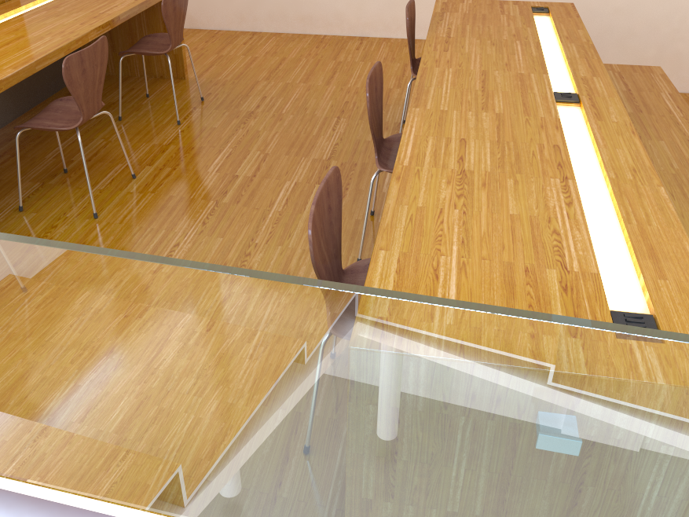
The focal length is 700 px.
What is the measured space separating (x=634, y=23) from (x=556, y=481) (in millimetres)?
4796

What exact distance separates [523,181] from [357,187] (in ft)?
4.57

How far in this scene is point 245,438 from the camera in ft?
4.95

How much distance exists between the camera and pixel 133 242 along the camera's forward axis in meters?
2.87

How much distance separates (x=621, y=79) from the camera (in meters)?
3.78

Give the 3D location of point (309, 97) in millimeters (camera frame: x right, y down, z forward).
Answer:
(-218, -1007, 4380)

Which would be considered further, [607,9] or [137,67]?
[607,9]

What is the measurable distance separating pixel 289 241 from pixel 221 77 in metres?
2.24

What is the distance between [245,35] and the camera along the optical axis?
5624 mm

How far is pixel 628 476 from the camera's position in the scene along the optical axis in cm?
130

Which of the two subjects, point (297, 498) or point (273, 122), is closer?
point (297, 498)

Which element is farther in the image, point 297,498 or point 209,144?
point 209,144

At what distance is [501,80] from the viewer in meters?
2.77

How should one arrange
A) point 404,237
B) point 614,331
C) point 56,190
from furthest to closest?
point 56,190 → point 404,237 → point 614,331

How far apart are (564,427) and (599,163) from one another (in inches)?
44.6

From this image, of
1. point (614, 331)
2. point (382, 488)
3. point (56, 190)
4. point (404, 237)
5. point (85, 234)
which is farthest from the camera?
point (56, 190)

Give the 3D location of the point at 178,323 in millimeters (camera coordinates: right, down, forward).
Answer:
(-331, 129, 1379)

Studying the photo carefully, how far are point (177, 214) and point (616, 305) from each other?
81.0 inches

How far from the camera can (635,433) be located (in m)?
1.25

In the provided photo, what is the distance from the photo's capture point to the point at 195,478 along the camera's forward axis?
1.63 m

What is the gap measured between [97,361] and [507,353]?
2.84 ft

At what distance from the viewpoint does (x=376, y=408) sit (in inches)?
53.8

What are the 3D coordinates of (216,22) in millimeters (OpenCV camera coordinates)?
(-1058, -1948, 5752)
